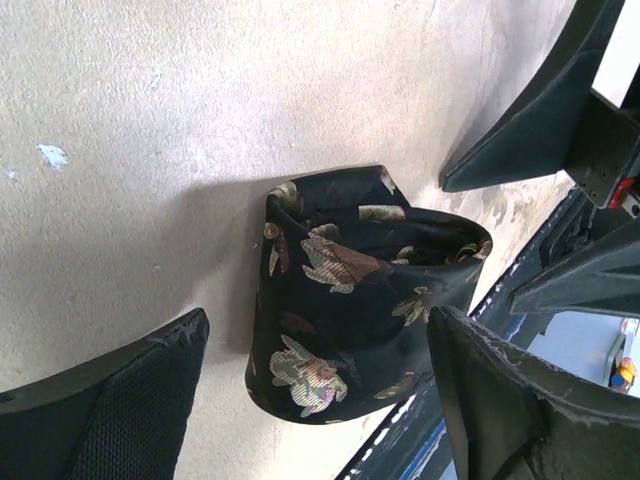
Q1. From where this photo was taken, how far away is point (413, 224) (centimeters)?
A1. 20.0

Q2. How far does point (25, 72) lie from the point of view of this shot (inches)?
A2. 4.5

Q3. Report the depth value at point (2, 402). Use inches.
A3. 2.9

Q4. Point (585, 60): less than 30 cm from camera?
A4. Yes

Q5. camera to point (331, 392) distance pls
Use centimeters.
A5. 15.5

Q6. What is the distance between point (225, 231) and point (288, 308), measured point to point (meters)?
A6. 0.039

